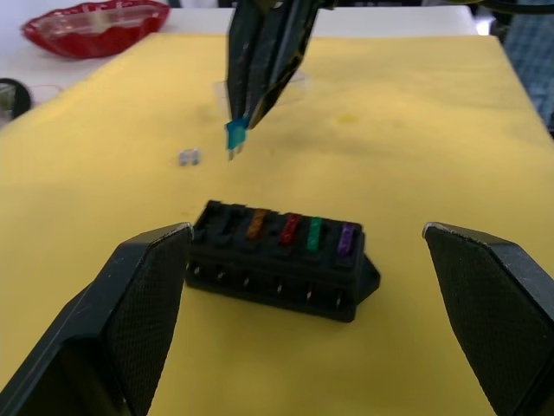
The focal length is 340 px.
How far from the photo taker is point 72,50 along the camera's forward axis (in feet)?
1.667

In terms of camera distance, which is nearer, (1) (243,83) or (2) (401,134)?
(1) (243,83)

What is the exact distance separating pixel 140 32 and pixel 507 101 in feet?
1.680

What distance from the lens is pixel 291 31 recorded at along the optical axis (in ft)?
0.502

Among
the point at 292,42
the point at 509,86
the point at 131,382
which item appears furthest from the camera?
the point at 509,86

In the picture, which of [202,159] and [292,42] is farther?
[202,159]

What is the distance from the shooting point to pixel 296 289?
16.5cm

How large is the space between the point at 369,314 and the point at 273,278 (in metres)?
0.050

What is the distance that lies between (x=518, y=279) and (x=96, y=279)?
0.080 metres

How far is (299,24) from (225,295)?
0.447 ft

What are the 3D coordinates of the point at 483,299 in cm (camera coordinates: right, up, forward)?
(4.4, -2.0, 7.5)

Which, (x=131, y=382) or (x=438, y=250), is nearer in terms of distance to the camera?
(x=131, y=382)

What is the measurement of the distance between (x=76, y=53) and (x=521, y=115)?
58.2 cm

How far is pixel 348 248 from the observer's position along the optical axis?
0.518 feet

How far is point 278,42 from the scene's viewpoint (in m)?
0.154

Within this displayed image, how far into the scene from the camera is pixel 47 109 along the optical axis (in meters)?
0.371

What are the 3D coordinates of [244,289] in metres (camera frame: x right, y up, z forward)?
(-0.018, -0.040, 0.172)

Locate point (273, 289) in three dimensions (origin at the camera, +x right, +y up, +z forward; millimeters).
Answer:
(-3, -39, 169)

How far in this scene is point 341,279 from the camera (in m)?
0.154

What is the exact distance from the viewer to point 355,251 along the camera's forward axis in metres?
0.160

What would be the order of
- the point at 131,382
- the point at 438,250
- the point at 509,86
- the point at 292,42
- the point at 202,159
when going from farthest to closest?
the point at 509,86
the point at 202,159
the point at 292,42
the point at 438,250
the point at 131,382

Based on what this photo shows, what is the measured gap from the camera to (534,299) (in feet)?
0.200
